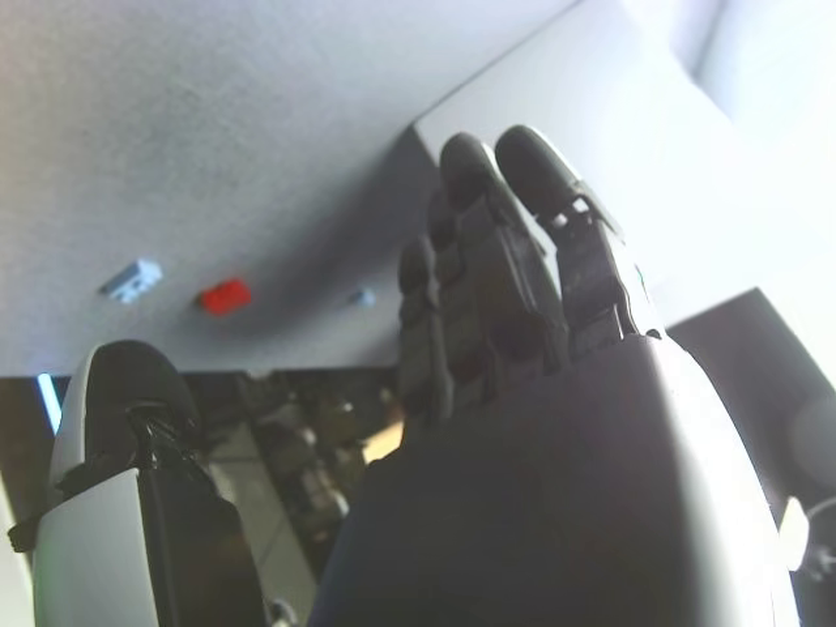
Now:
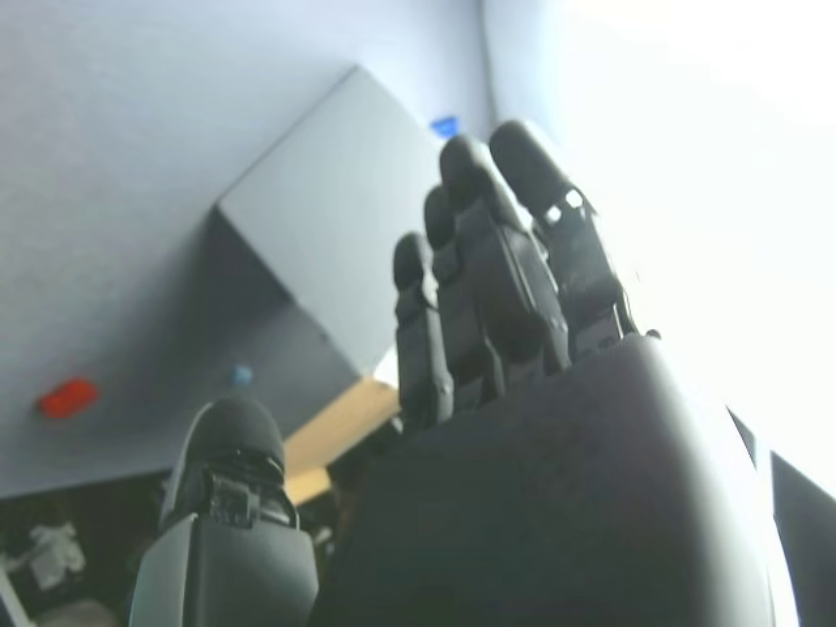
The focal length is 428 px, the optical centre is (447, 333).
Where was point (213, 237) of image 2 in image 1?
[400, 156]
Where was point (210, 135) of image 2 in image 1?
[435, 42]
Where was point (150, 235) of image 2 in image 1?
[343, 149]
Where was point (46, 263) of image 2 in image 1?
[245, 163]
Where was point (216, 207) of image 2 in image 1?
[411, 126]
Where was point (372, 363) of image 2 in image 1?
hidden
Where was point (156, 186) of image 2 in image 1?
[365, 94]
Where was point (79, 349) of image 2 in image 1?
[247, 253]
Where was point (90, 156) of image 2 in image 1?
[319, 50]
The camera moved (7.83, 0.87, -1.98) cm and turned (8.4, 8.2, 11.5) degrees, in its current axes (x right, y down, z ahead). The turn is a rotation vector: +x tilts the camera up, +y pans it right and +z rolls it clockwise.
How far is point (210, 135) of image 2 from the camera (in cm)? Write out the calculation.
In image 1: (435, 42)
Lens distortion: small
Corrected for the turn = (435, 42) rotated by (-8.4, -8.2, -11.5) degrees = (328, 134)
Disparity in x = 328 - 210 = 118 px
Pixels from centre = 328 - 447 = -119 px
Depth = (focal length * move right - pixels from centre * move ahead) / disparity = (428 * 7.83 - (-119) * (-1.98)) / 118 = (3351.24 - 235.62) / 118 = 3115.62 / 118 = 26.4 cm
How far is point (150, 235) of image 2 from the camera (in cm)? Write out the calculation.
In image 1: (343, 149)
Lens distortion: small
Corrected for the turn = (343, 149) rotated by (-8.4, -8.2, -11.5) degrees = (253, 242)
Disparity in x = 253 - 150 = 103 px
Pixels from centre = 253 - 447 = -194 px
Depth = (focal length * move right - pixels from centre * move ahead) / disparity = (428 * 7.83 - (-194) * (-1.98)) / 103 = (3351.24 - 384.12) / 103 = 2967.12 / 103 = 28.8 cm
